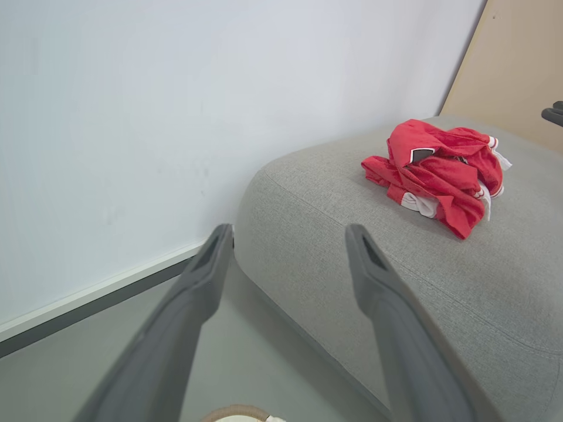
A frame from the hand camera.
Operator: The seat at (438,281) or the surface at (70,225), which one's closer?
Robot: the seat at (438,281)
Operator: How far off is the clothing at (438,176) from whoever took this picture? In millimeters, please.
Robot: about 400mm
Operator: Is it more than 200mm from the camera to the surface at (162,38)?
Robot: yes
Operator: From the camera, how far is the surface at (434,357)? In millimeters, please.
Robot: about 68mm
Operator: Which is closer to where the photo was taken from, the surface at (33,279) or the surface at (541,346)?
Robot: the surface at (541,346)
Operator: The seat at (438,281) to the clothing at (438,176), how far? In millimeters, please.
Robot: about 147mm
